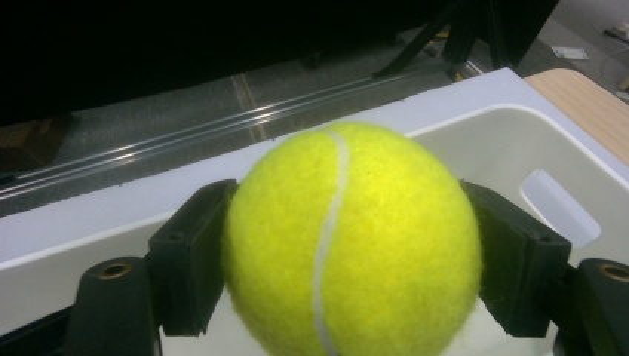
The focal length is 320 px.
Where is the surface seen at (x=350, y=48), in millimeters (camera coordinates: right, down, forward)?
(167, -587, 1459)

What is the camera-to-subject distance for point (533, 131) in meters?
0.158

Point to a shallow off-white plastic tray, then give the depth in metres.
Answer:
(512,149), 0.169 metres

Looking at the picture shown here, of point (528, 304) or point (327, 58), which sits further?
point (327, 58)

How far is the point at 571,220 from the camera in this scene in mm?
227

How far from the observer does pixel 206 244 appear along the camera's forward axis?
0.073 metres

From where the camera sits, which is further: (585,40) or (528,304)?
(585,40)

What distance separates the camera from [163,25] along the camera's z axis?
904mm

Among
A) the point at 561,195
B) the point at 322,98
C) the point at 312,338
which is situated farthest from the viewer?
the point at 322,98

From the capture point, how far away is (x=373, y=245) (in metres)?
0.065

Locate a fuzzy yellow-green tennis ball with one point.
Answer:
(349,238)

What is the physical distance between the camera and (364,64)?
140.5 cm

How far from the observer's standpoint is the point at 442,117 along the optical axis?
285 mm

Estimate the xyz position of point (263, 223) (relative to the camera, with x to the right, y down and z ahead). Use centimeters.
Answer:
(-1.1, 1.0, 7.1)

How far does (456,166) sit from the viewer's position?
17.9 centimetres

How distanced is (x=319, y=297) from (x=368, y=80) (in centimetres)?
135.2

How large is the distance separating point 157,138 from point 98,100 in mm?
206

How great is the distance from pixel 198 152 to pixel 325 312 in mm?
1137

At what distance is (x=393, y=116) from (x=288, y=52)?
985 millimetres
